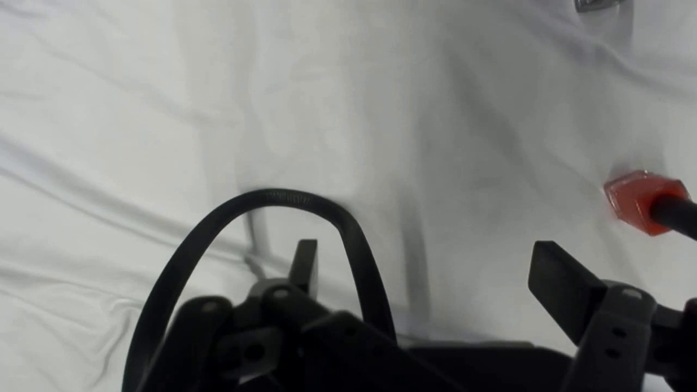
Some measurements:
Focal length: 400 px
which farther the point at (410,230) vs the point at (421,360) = the point at (410,230)
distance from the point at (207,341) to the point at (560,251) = 121 millimeters
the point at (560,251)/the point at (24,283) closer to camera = the point at (560,251)
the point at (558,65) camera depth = 265 millimeters
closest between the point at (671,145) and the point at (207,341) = the point at (207,341)
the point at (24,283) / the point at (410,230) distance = 375 millimeters
